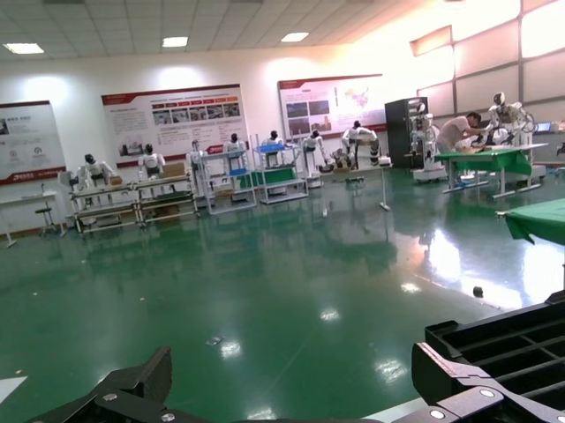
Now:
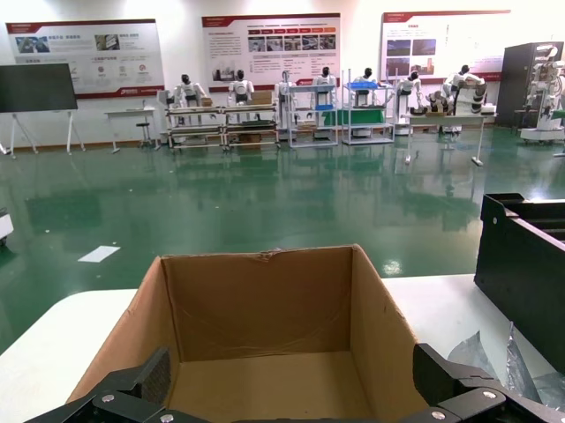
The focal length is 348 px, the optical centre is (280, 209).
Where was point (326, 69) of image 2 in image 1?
[234, 135]
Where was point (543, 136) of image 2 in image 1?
[431, 175]
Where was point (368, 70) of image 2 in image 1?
[274, 132]
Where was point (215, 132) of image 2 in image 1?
[129, 209]
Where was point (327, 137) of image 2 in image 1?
[245, 199]
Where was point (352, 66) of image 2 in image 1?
[258, 131]
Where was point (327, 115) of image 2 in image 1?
[242, 179]
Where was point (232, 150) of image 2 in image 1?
[149, 225]
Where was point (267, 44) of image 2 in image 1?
[172, 116]
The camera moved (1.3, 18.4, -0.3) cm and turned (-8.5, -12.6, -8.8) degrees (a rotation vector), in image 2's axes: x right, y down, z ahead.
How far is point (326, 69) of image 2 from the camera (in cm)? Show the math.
Same point in image 1: (234, 135)
Lens distortion: small
Corrected for the turn = (234, 135) rotated by (8.5, 12.6, 8.8) degrees = (327, 78)
Shift in y = 78 − 69 = 9 px, too small to triangulate
Estimated depth ≈ 635.9 cm
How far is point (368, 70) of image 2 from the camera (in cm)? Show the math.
Same point in image 1: (274, 132)
Lens distortion: small
Corrected for the turn = (274, 132) rotated by (8.5, 12.6, 8.8) degrees = (370, 79)
Shift in y = 79 − 70 = 9 px, too small to triangulate
Estimated depth ≈ 621.9 cm
